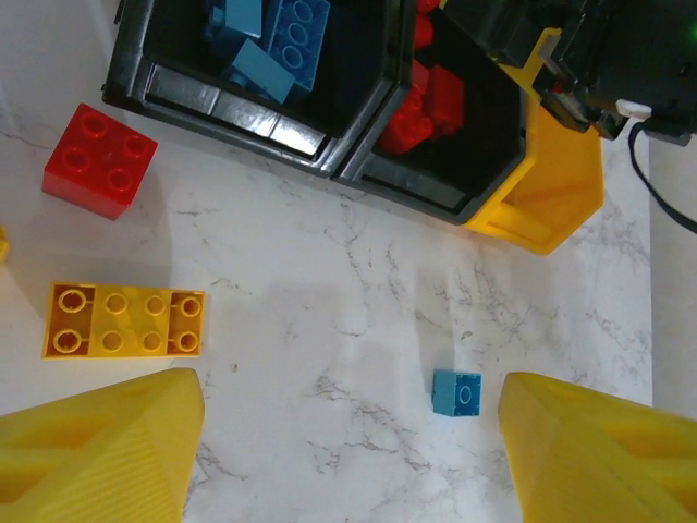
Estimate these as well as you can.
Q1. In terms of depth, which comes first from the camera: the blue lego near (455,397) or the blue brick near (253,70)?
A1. the blue brick

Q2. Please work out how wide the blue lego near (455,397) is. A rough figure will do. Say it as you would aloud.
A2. thirty-seven millimetres

